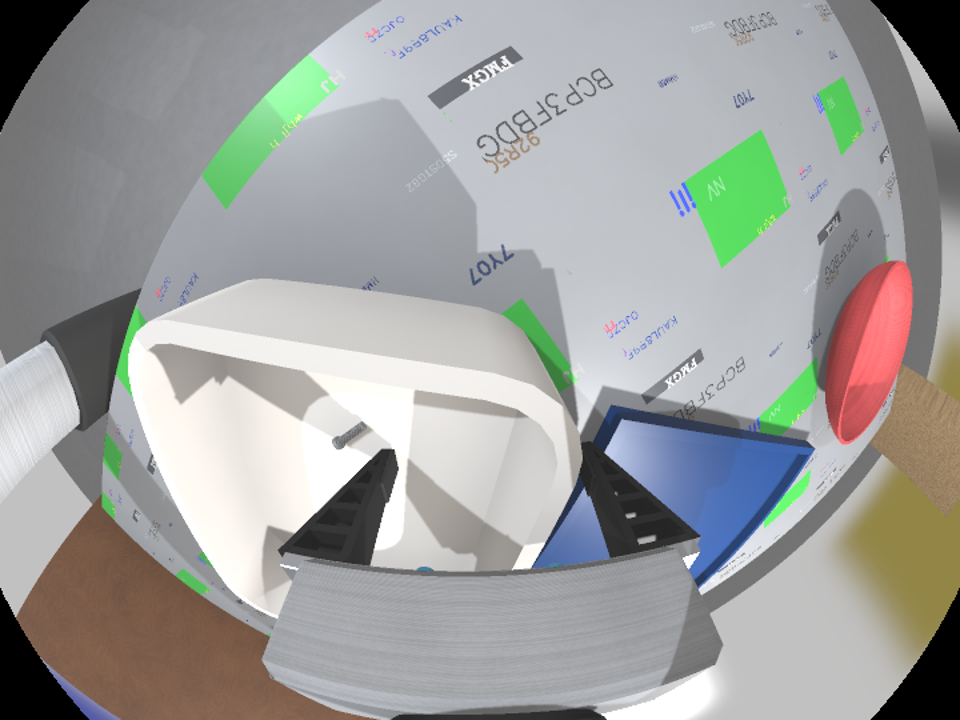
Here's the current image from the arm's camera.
How far do I shift left or right to line up with the spot at column 816, row 348? Answer in millimeters.
=> 227 mm right
What is the lateral distance, with direction, from the gripper tips to the bolt? Answer in millimeters.
=> 61 mm left
Pick whichever of the bin located at column 286, row 423 and the bowl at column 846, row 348 is closer to the fingertips.
=> the bin
How far does the arm still need to advance before the fingertips are even with the tray located at column 686, row 484? Answer in millimeters.
=> 10 mm
